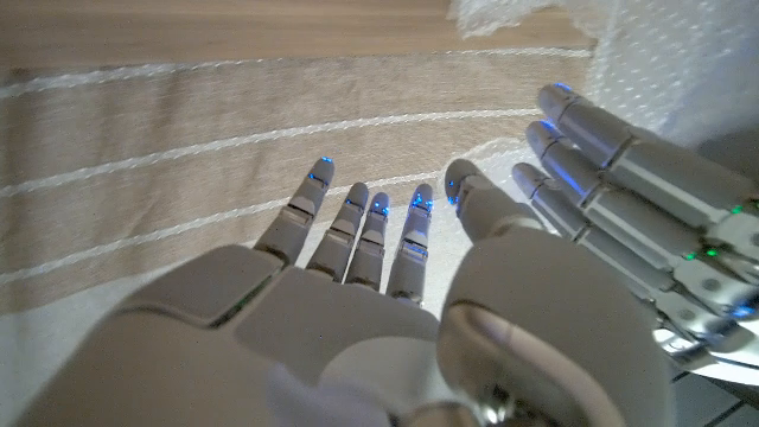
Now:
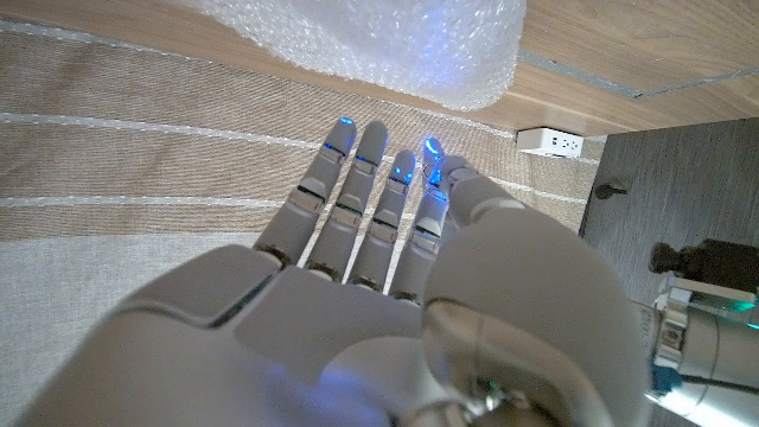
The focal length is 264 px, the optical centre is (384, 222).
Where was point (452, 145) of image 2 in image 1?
[524, 82]
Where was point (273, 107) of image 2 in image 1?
[344, 89]
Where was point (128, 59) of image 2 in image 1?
[210, 78]
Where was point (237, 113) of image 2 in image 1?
[313, 105]
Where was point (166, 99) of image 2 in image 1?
[250, 108]
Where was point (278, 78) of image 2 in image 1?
[344, 57]
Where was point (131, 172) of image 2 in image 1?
[236, 187]
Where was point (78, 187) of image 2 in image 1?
[201, 210]
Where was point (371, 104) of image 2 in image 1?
[438, 59]
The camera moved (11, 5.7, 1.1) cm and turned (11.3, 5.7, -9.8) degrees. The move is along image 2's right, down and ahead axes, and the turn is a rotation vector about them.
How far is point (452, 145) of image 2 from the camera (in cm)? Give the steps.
Match in image 1: (524, 82)
Lens distortion: small, but non-square pixels can throw off triangulation
Estimated depth ~ 60.1 cm
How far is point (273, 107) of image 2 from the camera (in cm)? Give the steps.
Match in image 1: (344, 89)
Lens distortion: small, but non-square pixels can throw off triangulation
Estimated depth ~ 46.3 cm
